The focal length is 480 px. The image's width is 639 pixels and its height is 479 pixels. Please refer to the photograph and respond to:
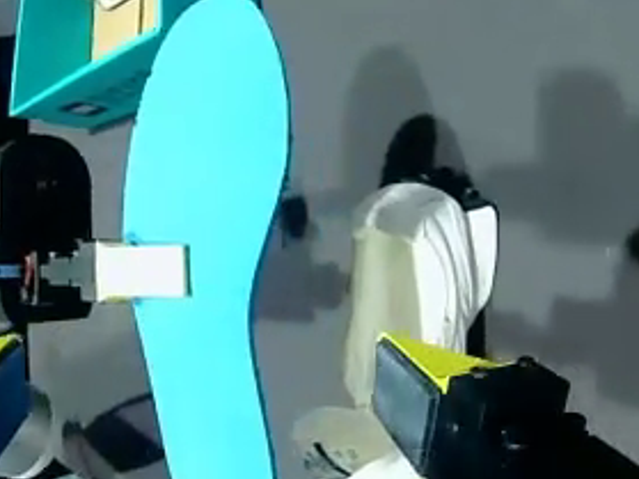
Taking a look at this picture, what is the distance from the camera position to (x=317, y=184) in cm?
45.6

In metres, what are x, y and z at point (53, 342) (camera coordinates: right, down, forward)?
(-0.470, 0.204, 0.780)

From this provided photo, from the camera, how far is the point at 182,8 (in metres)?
0.39

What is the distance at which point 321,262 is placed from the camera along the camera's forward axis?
45.5 centimetres

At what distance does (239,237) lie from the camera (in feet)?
0.62

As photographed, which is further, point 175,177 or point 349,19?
point 349,19

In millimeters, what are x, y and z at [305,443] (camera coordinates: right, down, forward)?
(-3, 123, 277)

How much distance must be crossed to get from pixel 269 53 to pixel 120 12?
23.21 inches

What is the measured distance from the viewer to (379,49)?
1.353 feet

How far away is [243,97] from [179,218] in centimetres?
5.9

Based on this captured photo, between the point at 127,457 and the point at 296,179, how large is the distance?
0.50 metres

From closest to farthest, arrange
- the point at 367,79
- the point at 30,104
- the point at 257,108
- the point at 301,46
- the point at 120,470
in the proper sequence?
the point at 257,108 → the point at 367,79 → the point at 301,46 → the point at 30,104 → the point at 120,470

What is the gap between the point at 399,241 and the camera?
0.30 meters

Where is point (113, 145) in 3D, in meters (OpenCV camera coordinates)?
(-0.298, -0.135, 0.652)

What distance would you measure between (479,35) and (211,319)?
31.1 centimetres

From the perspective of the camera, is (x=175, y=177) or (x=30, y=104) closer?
(x=175, y=177)

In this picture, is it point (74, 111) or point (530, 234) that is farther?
point (74, 111)

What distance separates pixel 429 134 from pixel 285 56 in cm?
18.0

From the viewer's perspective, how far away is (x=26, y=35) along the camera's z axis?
584 millimetres

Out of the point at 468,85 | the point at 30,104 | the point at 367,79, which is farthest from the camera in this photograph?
the point at 30,104

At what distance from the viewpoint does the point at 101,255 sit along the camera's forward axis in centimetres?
19.2

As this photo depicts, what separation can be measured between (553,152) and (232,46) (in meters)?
0.26

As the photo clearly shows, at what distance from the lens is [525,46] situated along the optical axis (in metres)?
0.34
